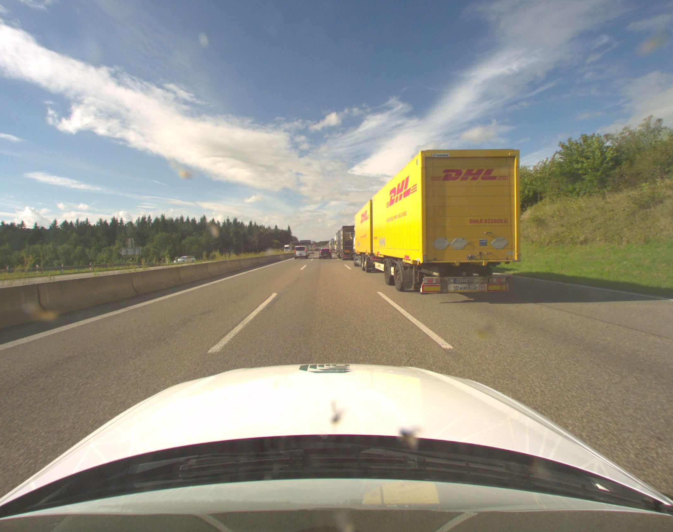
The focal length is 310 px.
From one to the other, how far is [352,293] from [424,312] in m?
3.44

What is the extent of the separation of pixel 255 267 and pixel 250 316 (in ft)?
60.4

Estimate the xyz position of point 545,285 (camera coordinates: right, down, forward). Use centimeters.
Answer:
(783, 70, 1209)

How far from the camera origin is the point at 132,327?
605cm

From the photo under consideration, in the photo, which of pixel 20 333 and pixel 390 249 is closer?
pixel 20 333

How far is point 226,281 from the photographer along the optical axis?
14.6m

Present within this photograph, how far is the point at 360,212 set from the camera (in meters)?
21.7

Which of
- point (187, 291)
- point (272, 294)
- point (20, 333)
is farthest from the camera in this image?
point (187, 291)

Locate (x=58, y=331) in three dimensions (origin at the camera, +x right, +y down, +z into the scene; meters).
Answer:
(-5.32, 1.23, 5.75)

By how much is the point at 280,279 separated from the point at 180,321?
8873 millimetres

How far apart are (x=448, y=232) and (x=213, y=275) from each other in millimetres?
14067

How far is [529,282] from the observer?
13048mm

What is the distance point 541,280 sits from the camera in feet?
45.1

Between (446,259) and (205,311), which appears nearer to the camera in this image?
(205,311)

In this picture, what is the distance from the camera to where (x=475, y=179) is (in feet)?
26.5

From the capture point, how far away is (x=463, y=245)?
821 centimetres

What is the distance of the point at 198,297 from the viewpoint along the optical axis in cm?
959

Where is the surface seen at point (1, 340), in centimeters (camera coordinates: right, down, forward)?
(-571, 125, 508)

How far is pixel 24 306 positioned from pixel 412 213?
9.67m

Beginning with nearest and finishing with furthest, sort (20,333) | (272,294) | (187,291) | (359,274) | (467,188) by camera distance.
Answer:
(20,333)
(467,188)
(272,294)
(187,291)
(359,274)

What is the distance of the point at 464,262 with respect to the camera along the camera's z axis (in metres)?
8.19

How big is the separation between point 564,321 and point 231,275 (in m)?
15.2

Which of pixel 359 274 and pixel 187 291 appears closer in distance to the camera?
pixel 187 291
